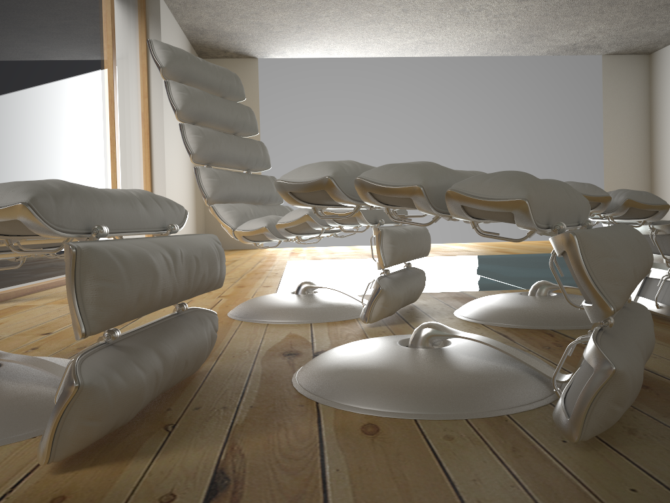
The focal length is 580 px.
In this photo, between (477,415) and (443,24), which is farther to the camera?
(443,24)

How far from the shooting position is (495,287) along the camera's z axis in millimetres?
2679

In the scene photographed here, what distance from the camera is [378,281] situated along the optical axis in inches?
69.0

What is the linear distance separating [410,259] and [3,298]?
6.26 ft

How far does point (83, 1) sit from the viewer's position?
380 centimetres

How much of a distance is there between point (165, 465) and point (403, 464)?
1.04 ft

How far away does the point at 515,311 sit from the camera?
174 centimetres

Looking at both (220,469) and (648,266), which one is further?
(648,266)

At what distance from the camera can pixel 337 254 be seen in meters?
5.73

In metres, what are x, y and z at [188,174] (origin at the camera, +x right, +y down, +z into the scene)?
(-1.63, -0.66, 6.47)

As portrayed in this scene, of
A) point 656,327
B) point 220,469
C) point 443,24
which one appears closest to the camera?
point 220,469

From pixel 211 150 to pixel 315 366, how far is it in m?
1.09

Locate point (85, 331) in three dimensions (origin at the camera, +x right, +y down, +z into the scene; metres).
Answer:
(-0.32, 0.12, 0.74)

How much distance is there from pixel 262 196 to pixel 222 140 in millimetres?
283

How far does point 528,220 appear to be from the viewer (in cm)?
83

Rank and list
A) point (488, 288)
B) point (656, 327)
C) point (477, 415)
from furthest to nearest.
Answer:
1. point (488, 288)
2. point (656, 327)
3. point (477, 415)

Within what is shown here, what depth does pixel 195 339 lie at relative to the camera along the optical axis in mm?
1120

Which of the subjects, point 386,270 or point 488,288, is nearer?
point 386,270

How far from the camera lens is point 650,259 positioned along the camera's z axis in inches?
42.1

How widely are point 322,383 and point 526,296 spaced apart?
1.02m

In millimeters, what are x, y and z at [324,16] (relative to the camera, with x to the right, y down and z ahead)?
(-112, -2251, 5992)

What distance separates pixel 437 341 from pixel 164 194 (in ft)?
15.1

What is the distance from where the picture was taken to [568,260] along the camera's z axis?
2.65 feet
